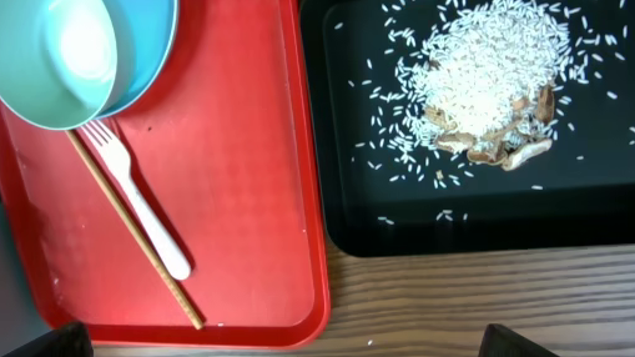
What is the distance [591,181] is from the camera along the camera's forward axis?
11.53 inches

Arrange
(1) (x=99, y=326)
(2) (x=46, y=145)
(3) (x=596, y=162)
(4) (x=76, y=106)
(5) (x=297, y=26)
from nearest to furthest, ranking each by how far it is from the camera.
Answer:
(5) (x=297, y=26)
(3) (x=596, y=162)
(4) (x=76, y=106)
(2) (x=46, y=145)
(1) (x=99, y=326)

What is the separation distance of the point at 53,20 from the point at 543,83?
37.1 cm

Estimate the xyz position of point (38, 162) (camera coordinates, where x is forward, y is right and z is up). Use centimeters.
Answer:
(35.5, -26.0, 1.5)

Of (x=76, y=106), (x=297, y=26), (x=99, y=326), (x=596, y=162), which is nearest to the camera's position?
(x=297, y=26)

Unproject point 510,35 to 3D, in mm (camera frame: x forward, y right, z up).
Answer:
(273, 123, 92)

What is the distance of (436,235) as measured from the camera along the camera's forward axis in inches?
12.26

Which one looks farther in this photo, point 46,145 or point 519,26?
point 46,145

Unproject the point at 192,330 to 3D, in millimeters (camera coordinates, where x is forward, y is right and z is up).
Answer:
(369, -118, -144)

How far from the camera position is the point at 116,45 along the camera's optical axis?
0.878ft

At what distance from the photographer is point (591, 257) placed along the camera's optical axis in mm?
308

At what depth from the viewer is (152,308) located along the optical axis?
37.4cm

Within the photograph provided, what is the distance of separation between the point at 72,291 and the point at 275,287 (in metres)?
0.214

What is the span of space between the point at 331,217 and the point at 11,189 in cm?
30.4

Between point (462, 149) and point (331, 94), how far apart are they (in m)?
0.101

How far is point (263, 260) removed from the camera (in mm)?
344

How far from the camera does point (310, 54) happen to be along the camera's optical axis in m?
0.277

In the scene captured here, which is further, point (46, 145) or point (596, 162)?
point (46, 145)

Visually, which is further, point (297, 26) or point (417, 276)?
point (417, 276)

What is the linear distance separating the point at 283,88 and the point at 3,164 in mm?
275

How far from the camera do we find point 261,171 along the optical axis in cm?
32.5

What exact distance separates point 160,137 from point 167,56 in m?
0.068

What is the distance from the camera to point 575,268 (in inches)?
12.27
